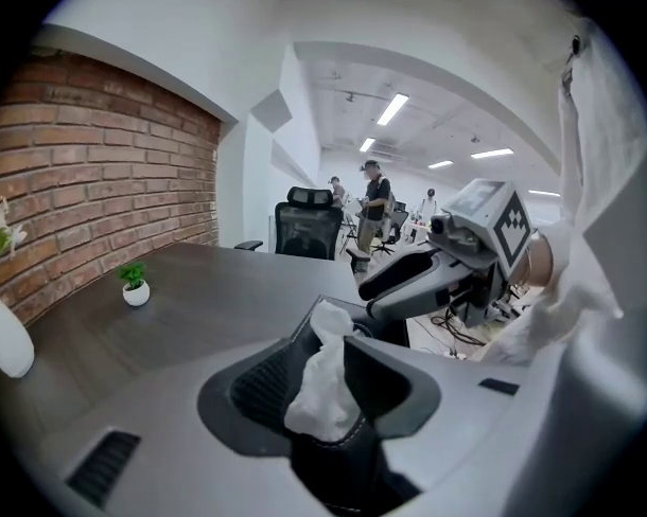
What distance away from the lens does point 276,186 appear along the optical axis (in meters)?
2.01

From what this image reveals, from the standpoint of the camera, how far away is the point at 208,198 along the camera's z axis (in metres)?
0.78

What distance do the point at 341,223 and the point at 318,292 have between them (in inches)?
34.73

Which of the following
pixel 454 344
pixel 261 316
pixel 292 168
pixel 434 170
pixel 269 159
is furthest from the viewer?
pixel 434 170

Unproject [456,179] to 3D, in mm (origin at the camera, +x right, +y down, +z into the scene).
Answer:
(5140, -3076, 4836)

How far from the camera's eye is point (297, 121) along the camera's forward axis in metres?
1.80

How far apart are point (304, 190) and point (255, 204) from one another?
41.9 cm

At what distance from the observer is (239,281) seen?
39.4cm

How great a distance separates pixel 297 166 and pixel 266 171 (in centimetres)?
146.4

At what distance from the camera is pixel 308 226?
1.18 meters

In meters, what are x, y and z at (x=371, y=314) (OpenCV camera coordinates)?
(0.045, 0.052, 0.141)

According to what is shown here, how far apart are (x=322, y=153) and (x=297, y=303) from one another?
6018 mm

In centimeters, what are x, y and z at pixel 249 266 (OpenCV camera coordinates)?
(-23.7, 2.5, 48.3)

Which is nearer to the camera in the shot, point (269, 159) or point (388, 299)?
point (388, 299)

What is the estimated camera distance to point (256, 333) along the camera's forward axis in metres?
0.25

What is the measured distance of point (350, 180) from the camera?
5.33 m

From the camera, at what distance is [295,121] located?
1707 millimetres

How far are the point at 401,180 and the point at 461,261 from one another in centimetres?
621.9

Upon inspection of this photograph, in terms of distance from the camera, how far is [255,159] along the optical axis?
0.90 m

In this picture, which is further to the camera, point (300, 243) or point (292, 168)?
point (292, 168)

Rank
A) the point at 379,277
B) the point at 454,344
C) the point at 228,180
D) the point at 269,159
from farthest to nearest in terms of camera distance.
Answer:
the point at 454,344 → the point at 269,159 → the point at 228,180 → the point at 379,277

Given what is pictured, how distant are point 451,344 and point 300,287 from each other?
191.5 cm

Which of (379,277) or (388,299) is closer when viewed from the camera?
(388,299)
